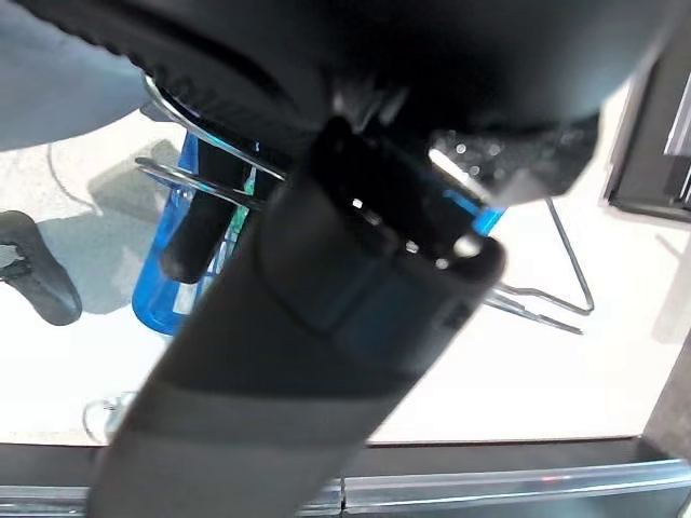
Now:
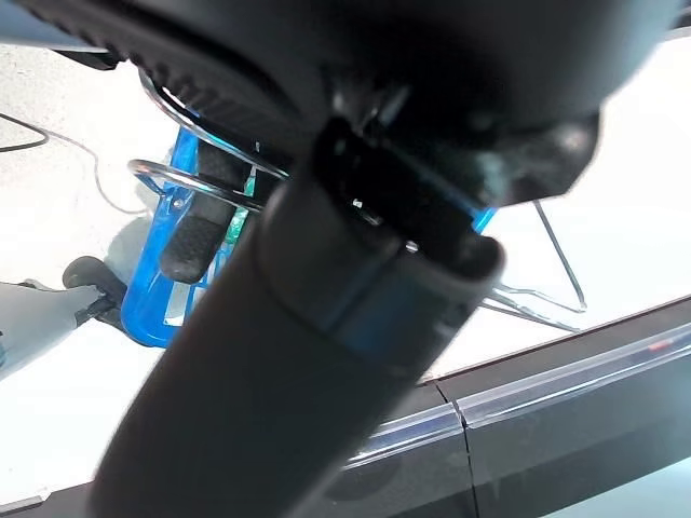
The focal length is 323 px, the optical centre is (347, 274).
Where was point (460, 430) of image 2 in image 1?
[337, 510]
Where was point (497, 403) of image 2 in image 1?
[382, 492]
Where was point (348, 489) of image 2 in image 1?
out of view
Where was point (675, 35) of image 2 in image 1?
[642, 217]
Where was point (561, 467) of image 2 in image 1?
out of view
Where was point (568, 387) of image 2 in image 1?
[452, 497]
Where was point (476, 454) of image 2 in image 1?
out of view
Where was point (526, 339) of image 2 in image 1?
[432, 434]
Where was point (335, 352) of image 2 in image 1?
on the gripper
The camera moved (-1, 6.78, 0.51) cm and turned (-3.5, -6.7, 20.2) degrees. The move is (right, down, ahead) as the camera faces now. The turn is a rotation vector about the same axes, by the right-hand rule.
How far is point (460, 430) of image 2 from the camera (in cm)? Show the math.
Same point in image 1: (337, 510)
Lens distortion: small
Without the rotation = (337, 510) rotated by (3.5, 6.7, -20.2) degrees = (451, 468)
Shift in y = 468 - 430 = 38 px
Pixels from centre = 468 - 274 = 194 px
Depth = (focal length * move down - pixels from centre * move ahead) / shift = (323 * 6.78 - 194 * 0.51) / 38 = (2189.94 - 98.94) / 38 = 2091 / 38 = 55.0 cm
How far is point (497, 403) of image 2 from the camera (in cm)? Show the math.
Same point in image 1: (382, 492)
Lens distortion: small
Without the rotation = (382, 492) rotated by (3.5, 6.7, -20.2) degrees = (488, 440)
Shift in y = 440 - 403 = 37 px
Pixels from centre = 440 - 274 = 166 px
Depth = (focal length * move down - pixels from centre * move ahead) / shift = (323 * 6.78 - 166 * 0.51) / 37 = (2189.94 - 84.66) / 37 = 2105.28 / 37 = 56.9 cm
